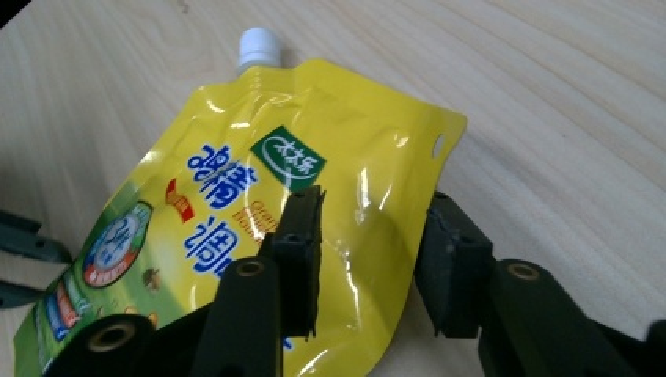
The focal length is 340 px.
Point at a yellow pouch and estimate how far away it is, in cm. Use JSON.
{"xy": [280, 131], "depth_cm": 14.8}
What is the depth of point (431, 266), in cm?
8.4
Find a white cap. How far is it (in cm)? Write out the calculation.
Location: (259, 43)
Edge pixels: (239, 51), (278, 51)
Size in pixels = 278 − 239 = 39 px
Real size ≈ 1.9 cm
Depth = focal length × real size / size in pixels = 340 × 1.9 / 39 = 16.6 cm
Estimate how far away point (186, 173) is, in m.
0.160
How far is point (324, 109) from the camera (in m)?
0.146
